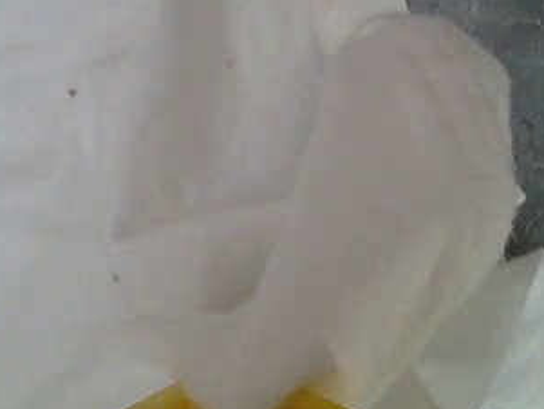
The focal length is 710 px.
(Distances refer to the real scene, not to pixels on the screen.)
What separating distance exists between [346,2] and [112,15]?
0.272 ft

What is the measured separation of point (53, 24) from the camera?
25.1 centimetres

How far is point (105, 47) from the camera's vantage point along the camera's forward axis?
0.25m

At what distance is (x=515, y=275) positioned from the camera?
215mm

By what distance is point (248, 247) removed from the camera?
0.774ft

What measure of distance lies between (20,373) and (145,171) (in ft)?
0.29

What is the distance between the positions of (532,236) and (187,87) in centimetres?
12.1

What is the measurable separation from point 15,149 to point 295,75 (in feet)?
0.36

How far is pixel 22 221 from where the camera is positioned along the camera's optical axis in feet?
0.85

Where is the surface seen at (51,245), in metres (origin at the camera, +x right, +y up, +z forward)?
(-0.080, -0.015, 0.256)

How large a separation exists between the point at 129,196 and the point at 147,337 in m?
0.05

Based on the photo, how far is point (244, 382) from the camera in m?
0.09

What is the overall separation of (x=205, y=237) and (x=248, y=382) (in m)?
0.15

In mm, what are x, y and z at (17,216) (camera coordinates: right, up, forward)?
(-94, -4, 258)

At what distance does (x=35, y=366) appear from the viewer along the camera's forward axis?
260mm

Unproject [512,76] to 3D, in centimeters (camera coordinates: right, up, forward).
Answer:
(7.3, 3.9, 21.6)

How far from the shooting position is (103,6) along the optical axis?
0.807ft

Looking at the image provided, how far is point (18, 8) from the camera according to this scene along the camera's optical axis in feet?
0.83
